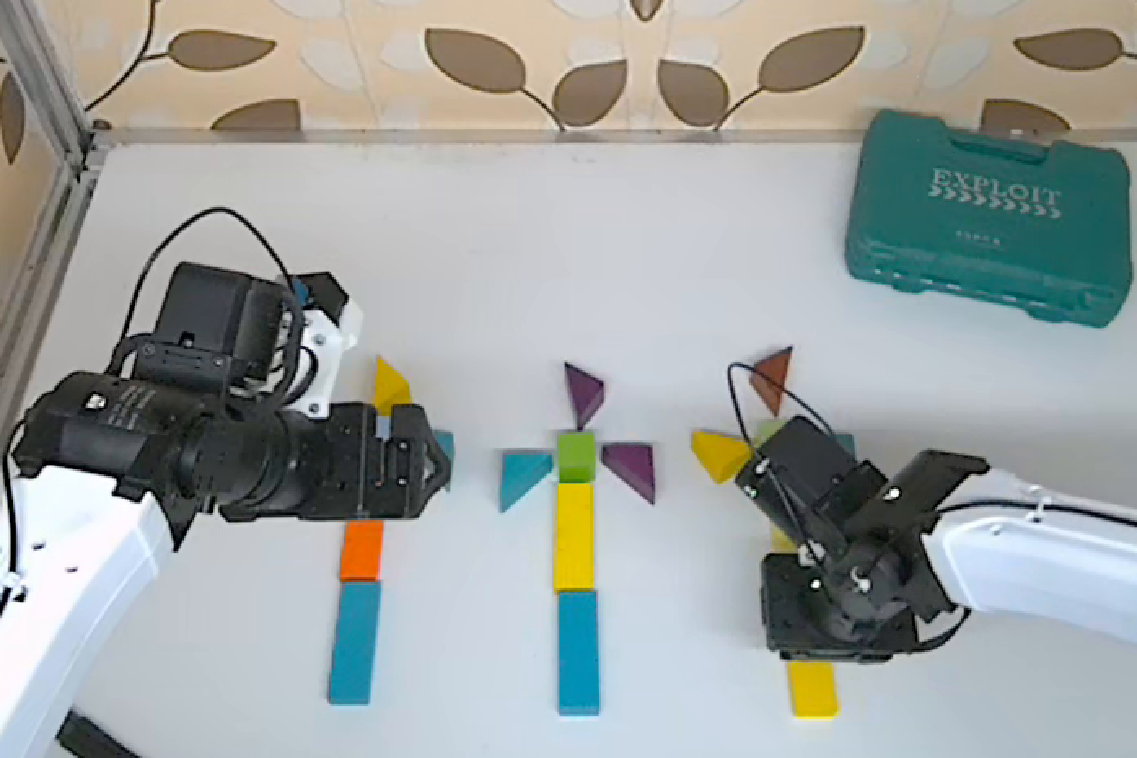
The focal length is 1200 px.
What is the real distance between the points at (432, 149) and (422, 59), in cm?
9.2
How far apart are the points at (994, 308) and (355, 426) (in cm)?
63.2
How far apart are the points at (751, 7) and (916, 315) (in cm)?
32.6
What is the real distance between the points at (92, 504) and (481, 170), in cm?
74.5
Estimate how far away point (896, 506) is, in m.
0.659
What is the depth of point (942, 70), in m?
1.196
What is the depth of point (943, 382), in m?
1.057
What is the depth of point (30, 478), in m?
0.516
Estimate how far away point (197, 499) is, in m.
0.552
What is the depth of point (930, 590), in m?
0.644
